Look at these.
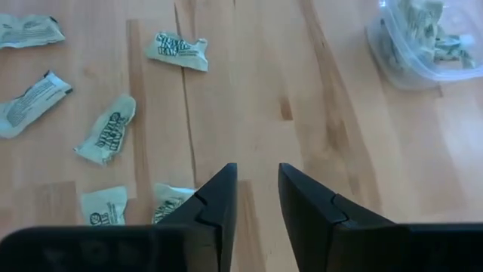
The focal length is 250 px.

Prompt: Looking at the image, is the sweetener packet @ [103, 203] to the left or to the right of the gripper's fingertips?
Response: Left.

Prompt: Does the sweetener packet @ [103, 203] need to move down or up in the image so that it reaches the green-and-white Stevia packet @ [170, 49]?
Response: Up.

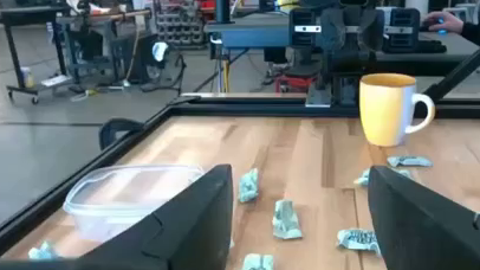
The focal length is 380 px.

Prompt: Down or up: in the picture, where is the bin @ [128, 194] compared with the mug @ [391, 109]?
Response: Down.

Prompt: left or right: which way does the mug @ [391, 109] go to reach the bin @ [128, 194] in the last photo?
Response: Left.

